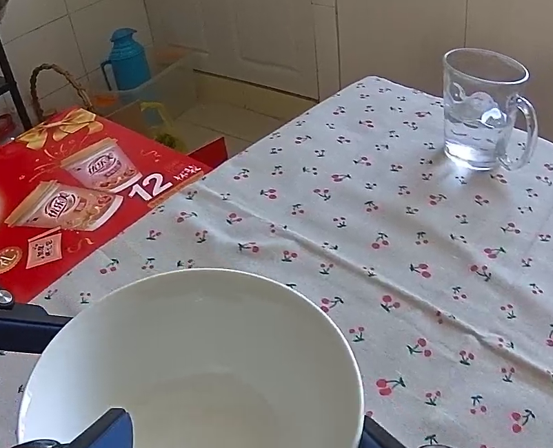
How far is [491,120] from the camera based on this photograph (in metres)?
0.43

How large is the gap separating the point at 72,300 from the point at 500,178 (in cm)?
39.7

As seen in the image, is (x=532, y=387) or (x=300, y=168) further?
(x=300, y=168)

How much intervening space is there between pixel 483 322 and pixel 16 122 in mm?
1405

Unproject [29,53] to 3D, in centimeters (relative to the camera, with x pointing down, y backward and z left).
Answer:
(-62.1, -156.6, 82.7)

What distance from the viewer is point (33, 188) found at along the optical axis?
0.56m

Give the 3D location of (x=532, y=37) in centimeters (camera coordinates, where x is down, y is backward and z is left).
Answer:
(-44.9, -102.8, -58.8)

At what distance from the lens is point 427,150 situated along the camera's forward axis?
500 mm

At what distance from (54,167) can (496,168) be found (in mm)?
498

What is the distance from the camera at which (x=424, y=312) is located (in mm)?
342

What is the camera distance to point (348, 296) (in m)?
0.36

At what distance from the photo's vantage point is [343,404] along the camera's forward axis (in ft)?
0.45

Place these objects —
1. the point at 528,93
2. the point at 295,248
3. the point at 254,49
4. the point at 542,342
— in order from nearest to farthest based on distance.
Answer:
the point at 542,342
the point at 295,248
the point at 528,93
the point at 254,49

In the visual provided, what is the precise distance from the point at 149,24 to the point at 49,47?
0.44 metres

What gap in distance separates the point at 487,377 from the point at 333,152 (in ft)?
0.90

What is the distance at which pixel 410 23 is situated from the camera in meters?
1.23

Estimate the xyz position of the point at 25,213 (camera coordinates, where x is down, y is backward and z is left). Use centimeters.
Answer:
(-1.9, -52.3, 27.5)

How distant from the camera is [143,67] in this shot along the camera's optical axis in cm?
167.9

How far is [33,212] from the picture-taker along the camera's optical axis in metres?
0.52

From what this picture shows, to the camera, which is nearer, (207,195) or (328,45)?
(207,195)

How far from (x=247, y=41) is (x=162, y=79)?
12.26 inches

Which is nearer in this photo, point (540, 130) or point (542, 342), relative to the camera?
point (542, 342)

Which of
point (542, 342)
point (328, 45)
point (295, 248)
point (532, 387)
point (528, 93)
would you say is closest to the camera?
point (532, 387)
